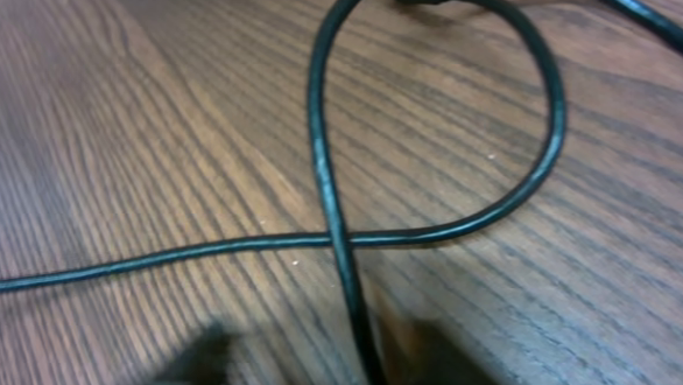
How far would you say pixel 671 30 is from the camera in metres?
0.126

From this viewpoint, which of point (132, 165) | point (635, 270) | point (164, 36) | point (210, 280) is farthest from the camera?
point (164, 36)

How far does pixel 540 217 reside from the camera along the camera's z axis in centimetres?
11.2

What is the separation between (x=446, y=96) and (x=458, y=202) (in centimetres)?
4.1

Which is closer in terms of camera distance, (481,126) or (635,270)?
(635,270)

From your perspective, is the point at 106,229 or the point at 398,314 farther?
the point at 106,229

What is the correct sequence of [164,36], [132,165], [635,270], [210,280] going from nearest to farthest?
[635,270]
[210,280]
[132,165]
[164,36]

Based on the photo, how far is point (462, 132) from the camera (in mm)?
129

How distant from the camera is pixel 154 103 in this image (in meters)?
0.163

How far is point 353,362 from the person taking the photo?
105 millimetres

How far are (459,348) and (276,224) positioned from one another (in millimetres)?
67

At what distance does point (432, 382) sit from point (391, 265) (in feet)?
0.135

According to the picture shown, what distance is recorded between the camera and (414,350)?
0.339 feet

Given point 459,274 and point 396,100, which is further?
point 396,100

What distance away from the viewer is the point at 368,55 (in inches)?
5.93

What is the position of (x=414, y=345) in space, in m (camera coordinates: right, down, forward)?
(0.020, 0.042, 0.104)

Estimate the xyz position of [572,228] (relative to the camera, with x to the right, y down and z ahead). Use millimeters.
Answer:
(66, 10, 109)

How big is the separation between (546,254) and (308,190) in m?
0.075

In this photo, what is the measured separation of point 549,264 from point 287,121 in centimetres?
9.9

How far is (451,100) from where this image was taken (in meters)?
0.135

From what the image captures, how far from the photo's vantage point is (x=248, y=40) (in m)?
0.167

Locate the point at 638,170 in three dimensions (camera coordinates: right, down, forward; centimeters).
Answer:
(8.7, -0.6, 11.3)

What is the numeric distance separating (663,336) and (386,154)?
88mm
